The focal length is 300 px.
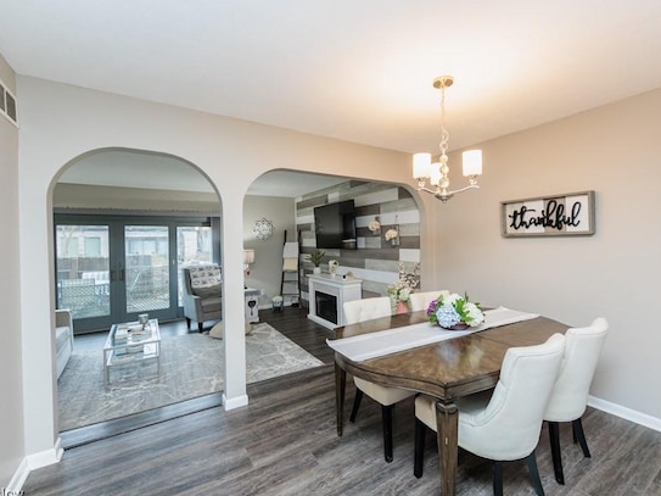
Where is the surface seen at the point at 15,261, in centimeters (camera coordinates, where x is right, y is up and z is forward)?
(-197, -9, 202)

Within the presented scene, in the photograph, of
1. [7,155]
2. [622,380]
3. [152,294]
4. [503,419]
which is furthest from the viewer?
[152,294]

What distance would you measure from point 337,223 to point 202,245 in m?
2.96

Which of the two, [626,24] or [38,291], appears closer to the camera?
[626,24]

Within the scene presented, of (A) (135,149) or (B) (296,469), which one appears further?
(A) (135,149)

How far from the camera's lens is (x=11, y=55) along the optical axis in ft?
6.20

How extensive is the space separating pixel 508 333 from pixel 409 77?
1.92 metres

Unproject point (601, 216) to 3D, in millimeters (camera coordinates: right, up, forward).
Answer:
(2311, 268, 2461)

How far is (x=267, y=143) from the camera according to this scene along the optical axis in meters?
2.90

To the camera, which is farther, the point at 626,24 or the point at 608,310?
the point at 608,310

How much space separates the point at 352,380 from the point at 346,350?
1539mm

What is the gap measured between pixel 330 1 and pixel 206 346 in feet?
14.1

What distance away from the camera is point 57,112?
218 centimetres

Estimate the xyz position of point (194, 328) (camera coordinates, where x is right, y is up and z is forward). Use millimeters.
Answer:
(-2369, -1411, 5459)

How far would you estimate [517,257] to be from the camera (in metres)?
3.05

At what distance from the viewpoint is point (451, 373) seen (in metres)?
1.52

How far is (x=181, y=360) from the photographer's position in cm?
392

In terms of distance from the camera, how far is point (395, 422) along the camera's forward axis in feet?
8.12

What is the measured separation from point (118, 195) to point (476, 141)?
18.9ft

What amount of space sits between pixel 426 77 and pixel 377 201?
8.69 feet

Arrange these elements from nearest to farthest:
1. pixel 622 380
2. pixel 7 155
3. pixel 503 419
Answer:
pixel 503 419, pixel 7 155, pixel 622 380

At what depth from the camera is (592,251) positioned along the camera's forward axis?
2516mm

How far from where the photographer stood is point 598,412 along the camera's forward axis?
2462 millimetres
